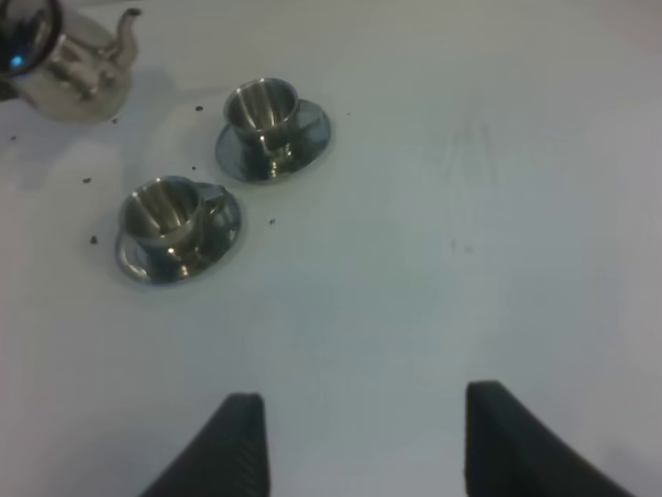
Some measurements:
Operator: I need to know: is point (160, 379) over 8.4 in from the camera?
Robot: Yes
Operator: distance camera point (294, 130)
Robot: 20.6 in
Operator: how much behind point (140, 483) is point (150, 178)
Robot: 6.9 in
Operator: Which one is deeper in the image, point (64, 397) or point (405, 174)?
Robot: Point (405, 174)
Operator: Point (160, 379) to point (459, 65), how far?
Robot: 14.4 in
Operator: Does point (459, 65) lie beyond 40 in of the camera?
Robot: No
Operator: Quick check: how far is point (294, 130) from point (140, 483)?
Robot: 11.0 in
